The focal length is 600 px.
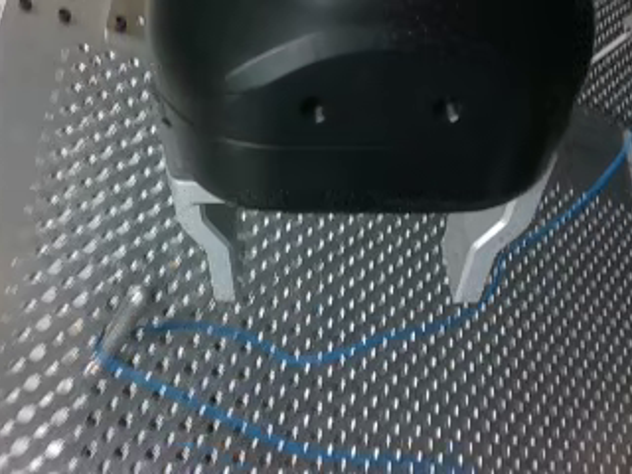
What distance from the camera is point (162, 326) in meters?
0.43

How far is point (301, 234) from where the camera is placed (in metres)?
0.51

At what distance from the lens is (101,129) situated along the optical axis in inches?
18.23

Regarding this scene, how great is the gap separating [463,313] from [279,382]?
195mm

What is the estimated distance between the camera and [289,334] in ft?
1.53

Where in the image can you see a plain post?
[123, 309]

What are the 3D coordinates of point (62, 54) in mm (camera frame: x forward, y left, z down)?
(473, 199, -143)

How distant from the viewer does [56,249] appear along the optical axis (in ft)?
1.36

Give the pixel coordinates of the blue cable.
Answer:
(322, 356)

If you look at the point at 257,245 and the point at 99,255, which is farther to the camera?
the point at 257,245

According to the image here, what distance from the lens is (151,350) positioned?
0.42 metres

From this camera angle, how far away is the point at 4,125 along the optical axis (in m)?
0.43

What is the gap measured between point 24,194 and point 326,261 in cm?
23.6

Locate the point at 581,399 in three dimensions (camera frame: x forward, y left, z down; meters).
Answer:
(0.577, -0.254, 0.156)

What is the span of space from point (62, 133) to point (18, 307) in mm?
136

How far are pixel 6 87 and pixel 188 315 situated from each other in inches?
8.44

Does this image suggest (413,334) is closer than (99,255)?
No

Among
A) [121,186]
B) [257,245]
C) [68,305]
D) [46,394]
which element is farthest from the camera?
[257,245]

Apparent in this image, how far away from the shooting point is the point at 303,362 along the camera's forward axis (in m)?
0.46
